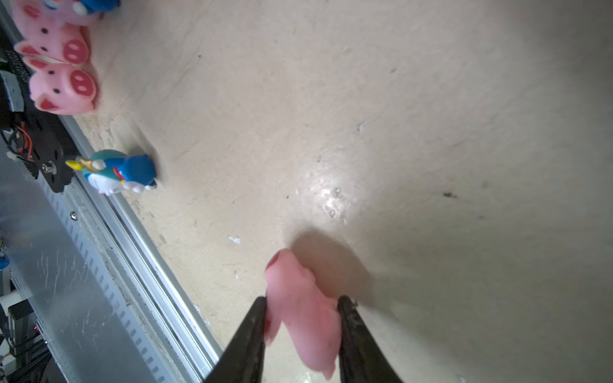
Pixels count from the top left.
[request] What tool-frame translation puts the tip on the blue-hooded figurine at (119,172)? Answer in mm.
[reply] 118 mm to the left, then 33 mm up, then 70 mm forward
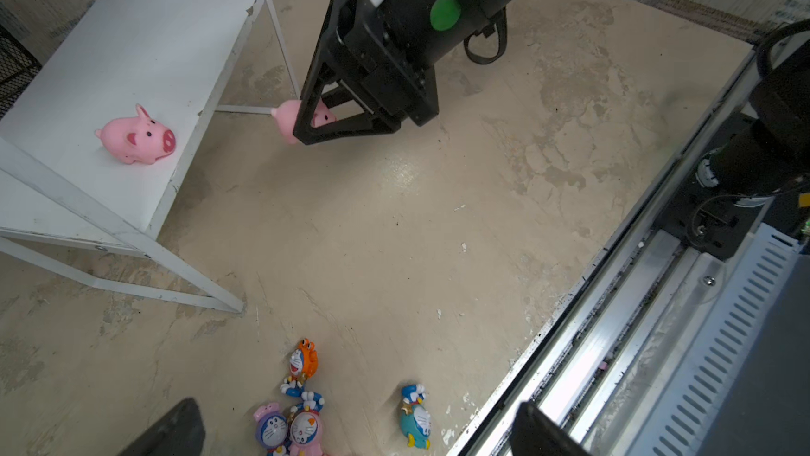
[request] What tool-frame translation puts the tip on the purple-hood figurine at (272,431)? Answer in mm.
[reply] 77 mm to the left, then 184 mm down, then 121 mm forward
